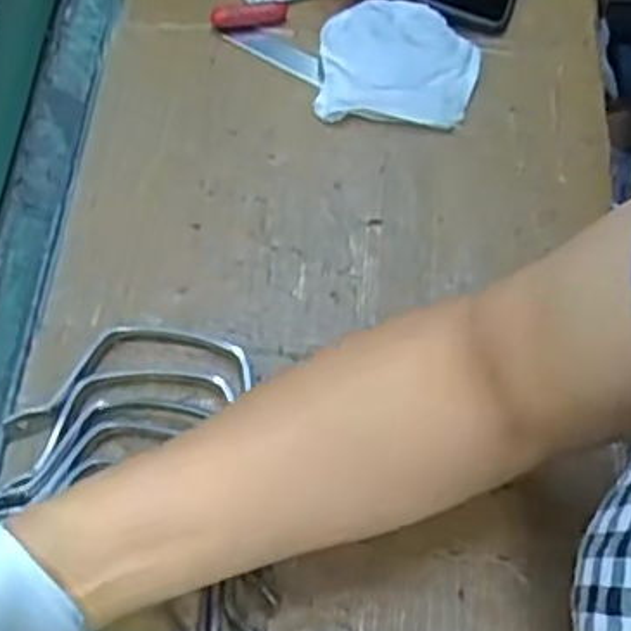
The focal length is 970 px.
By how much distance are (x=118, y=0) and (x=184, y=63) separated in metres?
0.07

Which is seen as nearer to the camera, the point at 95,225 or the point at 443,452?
the point at 443,452

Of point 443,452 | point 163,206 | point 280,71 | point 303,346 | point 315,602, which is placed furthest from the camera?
point 280,71

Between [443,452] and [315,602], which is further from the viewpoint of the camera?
[315,602]

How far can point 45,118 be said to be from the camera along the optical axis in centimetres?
60.5

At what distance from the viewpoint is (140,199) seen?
58.0 centimetres

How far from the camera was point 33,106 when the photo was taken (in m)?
0.61

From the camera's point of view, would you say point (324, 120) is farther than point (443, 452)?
Yes

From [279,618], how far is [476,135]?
0.32 m

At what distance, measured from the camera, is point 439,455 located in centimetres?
39.9

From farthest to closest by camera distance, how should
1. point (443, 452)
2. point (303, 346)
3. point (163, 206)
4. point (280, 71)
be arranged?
point (280, 71) > point (163, 206) > point (303, 346) > point (443, 452)

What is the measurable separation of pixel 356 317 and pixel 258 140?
5.46 inches

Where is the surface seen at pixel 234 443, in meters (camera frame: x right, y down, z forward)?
(-0.032, 0.051, 0.384)

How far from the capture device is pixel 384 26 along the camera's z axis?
633 millimetres

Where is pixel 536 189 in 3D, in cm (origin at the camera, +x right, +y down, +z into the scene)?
(12.7, -7.2, 58.4)

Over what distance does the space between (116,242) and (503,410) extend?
10.41 inches

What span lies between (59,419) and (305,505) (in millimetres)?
160

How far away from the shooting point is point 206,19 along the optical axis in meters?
0.65

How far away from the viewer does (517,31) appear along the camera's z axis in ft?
2.17

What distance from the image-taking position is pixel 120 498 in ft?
1.23

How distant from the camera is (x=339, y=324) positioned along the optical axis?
0.54m

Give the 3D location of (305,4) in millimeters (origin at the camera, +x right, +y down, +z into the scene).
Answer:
(-8, -204, 658)

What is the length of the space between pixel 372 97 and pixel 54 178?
0.20 metres
